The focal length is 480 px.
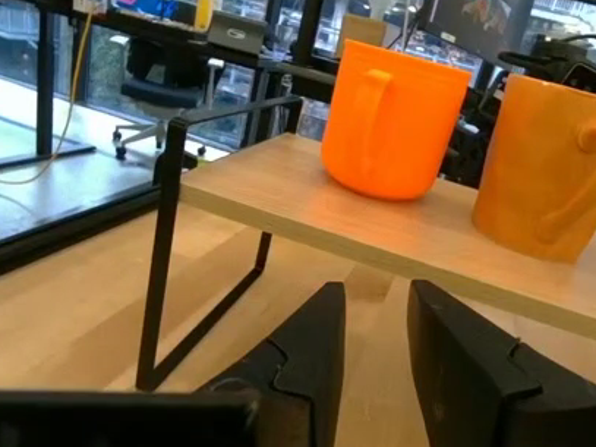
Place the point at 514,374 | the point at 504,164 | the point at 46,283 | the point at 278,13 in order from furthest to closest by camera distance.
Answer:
1. the point at 278,13
2. the point at 46,283
3. the point at 504,164
4. the point at 514,374

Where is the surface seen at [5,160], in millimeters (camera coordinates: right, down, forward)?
(-1367, -296, 2318)

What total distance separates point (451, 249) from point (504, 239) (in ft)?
0.157

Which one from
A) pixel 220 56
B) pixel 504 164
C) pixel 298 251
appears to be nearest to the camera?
pixel 504 164

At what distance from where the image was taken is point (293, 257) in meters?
0.540

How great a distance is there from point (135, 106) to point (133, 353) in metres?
2.759

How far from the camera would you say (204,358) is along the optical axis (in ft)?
1.173

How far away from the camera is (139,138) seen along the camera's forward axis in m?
3.131

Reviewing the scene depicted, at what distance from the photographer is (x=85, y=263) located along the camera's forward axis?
0.438 meters

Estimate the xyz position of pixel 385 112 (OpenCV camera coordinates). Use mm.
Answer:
(53, -67, 282)

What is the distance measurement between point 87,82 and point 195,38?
1.441 meters

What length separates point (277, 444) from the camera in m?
0.038

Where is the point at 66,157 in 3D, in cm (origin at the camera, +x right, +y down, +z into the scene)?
(-127.4, -36.6, 271.8)

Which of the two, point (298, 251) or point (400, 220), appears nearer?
point (400, 220)

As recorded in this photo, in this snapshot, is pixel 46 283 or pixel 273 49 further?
pixel 273 49

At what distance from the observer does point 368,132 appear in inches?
11.33

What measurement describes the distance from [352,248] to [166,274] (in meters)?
0.111

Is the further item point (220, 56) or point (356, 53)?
point (220, 56)

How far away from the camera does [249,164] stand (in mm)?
318

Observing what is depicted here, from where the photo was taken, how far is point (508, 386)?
6.3cm

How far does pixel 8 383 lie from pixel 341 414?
21.2 cm

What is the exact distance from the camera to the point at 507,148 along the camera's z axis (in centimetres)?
27.2

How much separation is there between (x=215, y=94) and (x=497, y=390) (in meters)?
2.903
